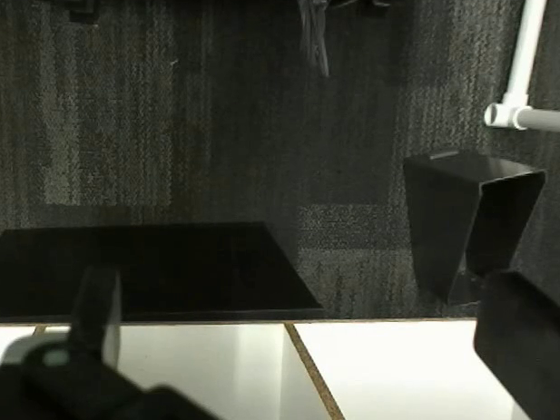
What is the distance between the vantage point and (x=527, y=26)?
50.74 inches

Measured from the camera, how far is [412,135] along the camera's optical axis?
4.347ft

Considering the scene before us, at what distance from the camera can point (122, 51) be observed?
119.6 centimetres

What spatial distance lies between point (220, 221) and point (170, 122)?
215 mm

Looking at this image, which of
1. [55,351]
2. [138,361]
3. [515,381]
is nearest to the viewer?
[55,351]

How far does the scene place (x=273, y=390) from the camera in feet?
2.743

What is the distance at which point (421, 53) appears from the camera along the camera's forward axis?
1.293 meters

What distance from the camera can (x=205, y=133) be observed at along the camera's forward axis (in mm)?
1253

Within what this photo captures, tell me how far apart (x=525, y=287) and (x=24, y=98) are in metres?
1.174

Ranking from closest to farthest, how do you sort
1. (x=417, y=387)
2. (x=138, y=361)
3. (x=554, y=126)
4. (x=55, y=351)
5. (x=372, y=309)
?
(x=55, y=351) < (x=138, y=361) < (x=417, y=387) < (x=554, y=126) < (x=372, y=309)

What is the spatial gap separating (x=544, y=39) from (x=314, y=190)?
49.6 centimetres

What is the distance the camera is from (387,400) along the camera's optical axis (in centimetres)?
86.6

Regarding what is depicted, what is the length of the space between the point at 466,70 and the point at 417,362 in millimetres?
659

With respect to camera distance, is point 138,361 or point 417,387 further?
point 417,387

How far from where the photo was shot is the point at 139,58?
120.4 cm

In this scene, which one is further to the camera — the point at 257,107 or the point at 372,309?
the point at 372,309

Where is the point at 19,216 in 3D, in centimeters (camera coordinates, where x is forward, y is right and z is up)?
(122.1, -49.8, -1.1)

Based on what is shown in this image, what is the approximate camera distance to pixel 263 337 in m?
0.819

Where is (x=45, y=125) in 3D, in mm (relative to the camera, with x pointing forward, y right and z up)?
(1198, -434, 158)

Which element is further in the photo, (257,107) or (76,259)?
(257,107)

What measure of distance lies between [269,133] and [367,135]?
18.6 cm

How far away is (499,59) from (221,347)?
82.2 centimetres

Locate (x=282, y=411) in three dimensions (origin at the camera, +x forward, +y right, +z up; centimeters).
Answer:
(80.7, 0.3, -24.5)
